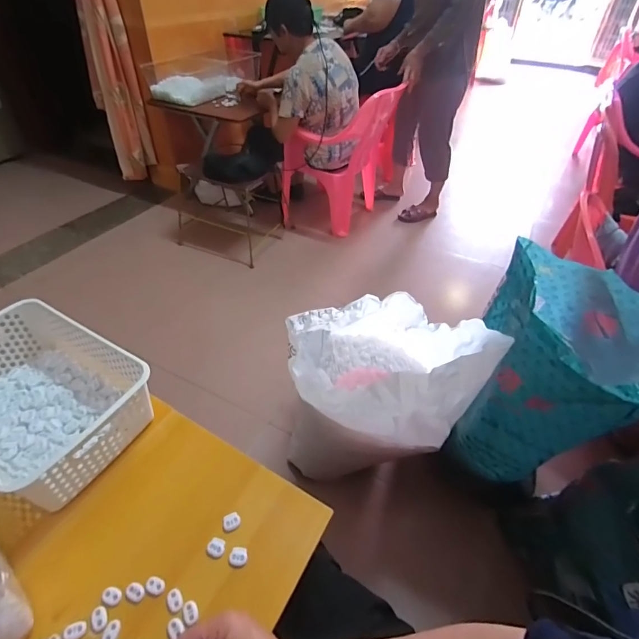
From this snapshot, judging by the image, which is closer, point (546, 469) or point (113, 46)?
point (546, 469)

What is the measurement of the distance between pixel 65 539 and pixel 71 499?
4.6 centimetres

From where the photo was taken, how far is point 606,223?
102.8 centimetres

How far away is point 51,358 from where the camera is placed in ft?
2.309

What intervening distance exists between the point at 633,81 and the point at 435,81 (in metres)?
0.784

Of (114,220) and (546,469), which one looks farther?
(114,220)

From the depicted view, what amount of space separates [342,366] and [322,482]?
0.304m

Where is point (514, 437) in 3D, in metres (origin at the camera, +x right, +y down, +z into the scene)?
(0.376, 0.225, 0.776)

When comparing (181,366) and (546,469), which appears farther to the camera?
(181,366)

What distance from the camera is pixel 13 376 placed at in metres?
0.665

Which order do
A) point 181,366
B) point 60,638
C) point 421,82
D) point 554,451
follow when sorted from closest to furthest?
1. point 60,638
2. point 554,451
3. point 181,366
4. point 421,82

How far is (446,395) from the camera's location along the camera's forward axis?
2.347 feet

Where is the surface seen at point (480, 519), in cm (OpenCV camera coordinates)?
(38.3, 47.1, 96.9)

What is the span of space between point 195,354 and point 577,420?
1.160 m

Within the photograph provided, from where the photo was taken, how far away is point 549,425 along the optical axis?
713 millimetres

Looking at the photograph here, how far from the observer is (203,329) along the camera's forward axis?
57.18 inches

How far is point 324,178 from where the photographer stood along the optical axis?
1802 millimetres

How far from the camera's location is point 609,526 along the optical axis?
734 millimetres

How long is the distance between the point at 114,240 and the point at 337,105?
124.5 centimetres

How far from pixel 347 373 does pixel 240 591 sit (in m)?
0.621

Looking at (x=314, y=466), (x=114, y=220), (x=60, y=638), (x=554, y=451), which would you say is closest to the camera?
(x=60, y=638)

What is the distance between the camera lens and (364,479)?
106.1 centimetres

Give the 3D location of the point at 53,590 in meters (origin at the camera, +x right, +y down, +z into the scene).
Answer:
(-0.313, 0.316, 0.482)
